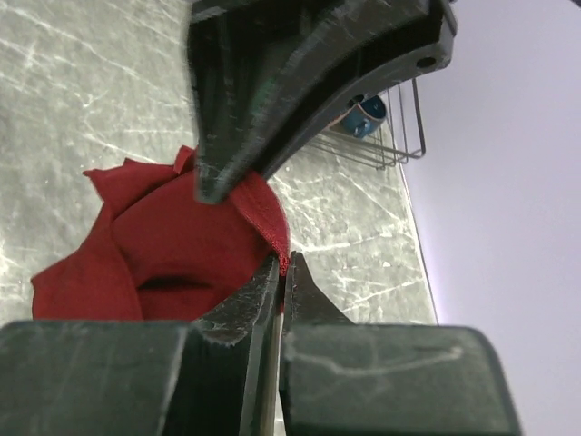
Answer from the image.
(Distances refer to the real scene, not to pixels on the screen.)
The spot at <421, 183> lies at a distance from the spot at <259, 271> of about 27 in.
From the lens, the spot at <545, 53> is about 21 in away.
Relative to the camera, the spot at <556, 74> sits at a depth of 21 in.
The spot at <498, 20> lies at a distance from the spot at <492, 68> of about 3 in.
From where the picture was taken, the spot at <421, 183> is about 30 in away.
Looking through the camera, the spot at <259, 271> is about 5 in away.
